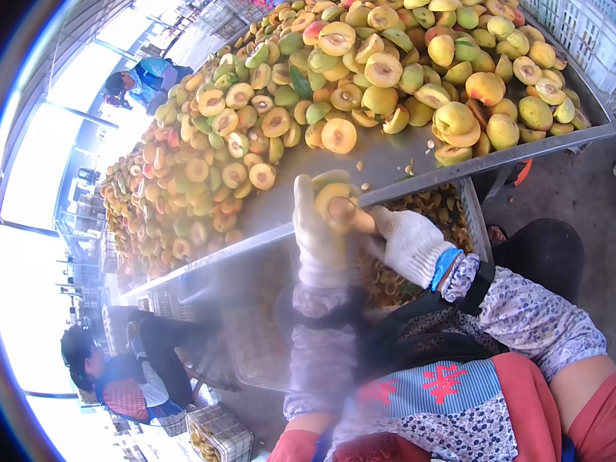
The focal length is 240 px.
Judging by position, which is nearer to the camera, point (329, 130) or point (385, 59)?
point (385, 59)

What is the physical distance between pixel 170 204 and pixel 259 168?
0.989 feet

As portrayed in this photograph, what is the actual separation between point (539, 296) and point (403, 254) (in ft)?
0.586

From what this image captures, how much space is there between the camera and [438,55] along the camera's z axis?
0.835 ft

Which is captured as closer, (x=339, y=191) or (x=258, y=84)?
(x=339, y=191)

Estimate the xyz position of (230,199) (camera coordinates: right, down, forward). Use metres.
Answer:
(-0.187, -0.074, 0.540)

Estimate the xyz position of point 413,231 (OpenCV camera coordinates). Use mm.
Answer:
(124, 1, 259)

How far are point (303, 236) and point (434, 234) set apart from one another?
0.538 feet

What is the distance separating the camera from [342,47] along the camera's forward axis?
311 millimetres

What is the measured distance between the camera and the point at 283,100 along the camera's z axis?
0.443 m

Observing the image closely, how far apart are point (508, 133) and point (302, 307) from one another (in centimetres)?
37.2

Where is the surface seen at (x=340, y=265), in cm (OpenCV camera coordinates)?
(3.8, 4.1, 27.9)

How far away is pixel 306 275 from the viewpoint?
280mm

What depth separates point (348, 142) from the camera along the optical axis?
0.398m

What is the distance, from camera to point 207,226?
1.847ft

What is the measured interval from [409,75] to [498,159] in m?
0.192

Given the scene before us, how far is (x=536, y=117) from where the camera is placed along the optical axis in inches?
7.74

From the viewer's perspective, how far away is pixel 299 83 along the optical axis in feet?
1.335

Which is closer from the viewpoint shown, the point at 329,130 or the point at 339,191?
the point at 339,191

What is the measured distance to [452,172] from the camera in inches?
10.79

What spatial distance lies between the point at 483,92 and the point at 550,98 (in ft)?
0.398
